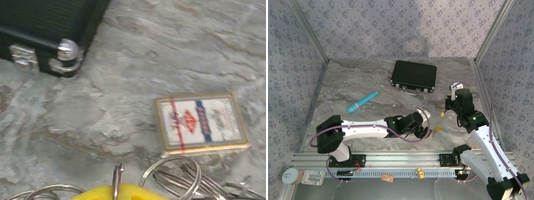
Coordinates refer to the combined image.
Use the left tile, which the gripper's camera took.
Depth reading at the point at <163, 1> in cm? Number only. 42.6
I'd like to know the distance between the point at <172, 11> and the point at <257, 121>. I need it in cm. Number only. 17.3
Could you estimate how far the point at <172, 11> is from the camera in cm? Number only. 42.1
